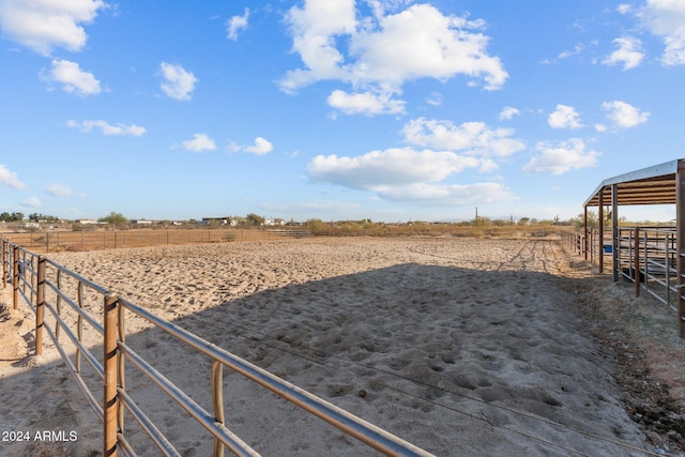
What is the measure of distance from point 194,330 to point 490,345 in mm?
4447

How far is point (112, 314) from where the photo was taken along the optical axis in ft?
6.91

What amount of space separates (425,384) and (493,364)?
1048mm

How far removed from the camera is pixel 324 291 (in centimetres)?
836

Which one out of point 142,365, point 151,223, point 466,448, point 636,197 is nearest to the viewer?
point 142,365

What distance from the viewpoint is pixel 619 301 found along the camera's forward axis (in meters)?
7.38

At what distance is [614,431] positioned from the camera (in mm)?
2998

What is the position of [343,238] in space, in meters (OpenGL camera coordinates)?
(0.05, -0.93, -34.91)

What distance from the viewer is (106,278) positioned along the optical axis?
9.78 metres

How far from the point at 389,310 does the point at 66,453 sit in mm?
5121

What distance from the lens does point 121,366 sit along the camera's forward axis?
225 cm

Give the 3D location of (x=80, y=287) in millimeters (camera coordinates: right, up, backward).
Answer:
(-2362, -531, -3256)

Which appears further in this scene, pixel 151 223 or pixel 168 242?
pixel 151 223

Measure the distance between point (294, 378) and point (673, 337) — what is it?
5468 millimetres

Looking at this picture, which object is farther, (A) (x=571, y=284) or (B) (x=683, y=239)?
(A) (x=571, y=284)

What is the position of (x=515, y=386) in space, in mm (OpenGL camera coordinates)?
(1749, -1603, -3650)

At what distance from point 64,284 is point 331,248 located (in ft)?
43.9

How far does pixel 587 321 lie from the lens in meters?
6.38

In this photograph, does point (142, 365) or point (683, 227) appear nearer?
point (142, 365)

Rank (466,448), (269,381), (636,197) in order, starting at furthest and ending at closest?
(636,197), (466,448), (269,381)

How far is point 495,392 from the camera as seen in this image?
3.55 metres

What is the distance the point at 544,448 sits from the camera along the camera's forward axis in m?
2.71

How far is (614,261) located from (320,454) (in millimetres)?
9305
